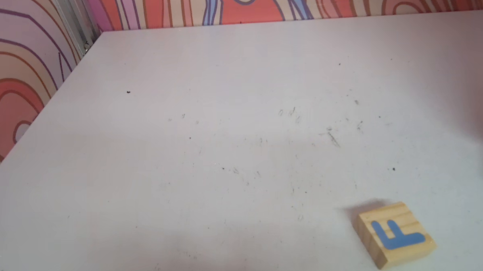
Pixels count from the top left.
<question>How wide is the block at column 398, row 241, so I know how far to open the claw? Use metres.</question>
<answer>0.032 m</answer>
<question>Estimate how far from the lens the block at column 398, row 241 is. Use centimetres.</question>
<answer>15.3 cm</answer>
